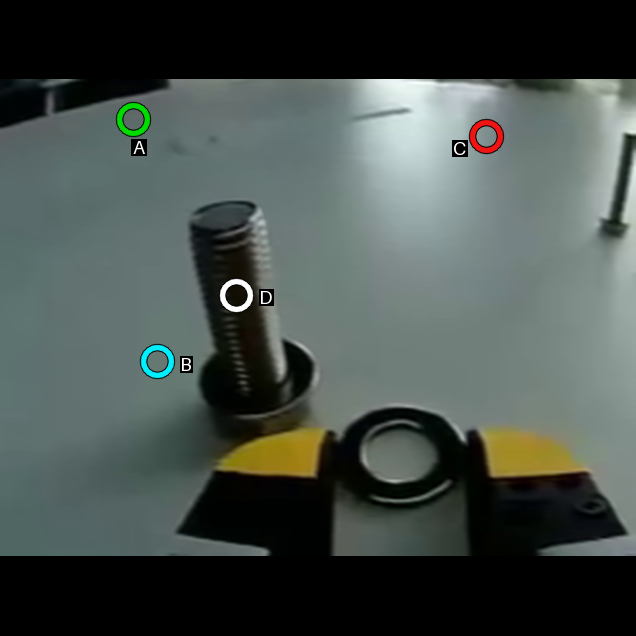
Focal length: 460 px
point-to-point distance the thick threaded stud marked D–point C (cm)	40.2
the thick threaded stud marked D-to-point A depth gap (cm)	50.4
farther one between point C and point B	point C
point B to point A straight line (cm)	58.6
